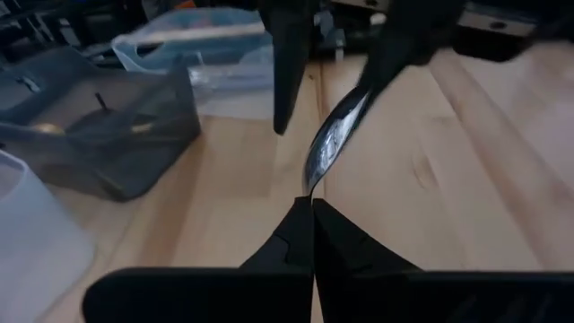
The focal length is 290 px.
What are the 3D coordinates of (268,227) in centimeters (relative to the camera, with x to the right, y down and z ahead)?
(-1.5, 4.8, 22.2)

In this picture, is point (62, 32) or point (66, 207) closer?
point (66, 207)

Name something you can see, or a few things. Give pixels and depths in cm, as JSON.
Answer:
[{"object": "slim silver metal spoon", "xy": [334, 135], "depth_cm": 11.4}]

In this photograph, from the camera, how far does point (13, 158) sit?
0.570 ft

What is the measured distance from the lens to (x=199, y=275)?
0.112ft

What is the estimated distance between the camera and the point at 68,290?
0.201 m

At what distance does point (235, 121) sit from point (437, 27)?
240 millimetres

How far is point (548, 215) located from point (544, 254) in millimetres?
35

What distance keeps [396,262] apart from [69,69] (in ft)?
1.403

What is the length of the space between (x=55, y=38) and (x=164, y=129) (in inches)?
116.41

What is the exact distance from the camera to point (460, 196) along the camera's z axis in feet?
0.735

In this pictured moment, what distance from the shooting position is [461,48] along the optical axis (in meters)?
0.164

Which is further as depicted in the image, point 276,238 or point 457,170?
point 457,170

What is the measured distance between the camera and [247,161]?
0.919 feet

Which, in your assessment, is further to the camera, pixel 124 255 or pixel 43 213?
pixel 124 255

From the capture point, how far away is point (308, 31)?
153 millimetres

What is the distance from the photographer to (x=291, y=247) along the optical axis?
0.222ft

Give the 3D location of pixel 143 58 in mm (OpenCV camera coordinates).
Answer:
(-195, -142, 389)
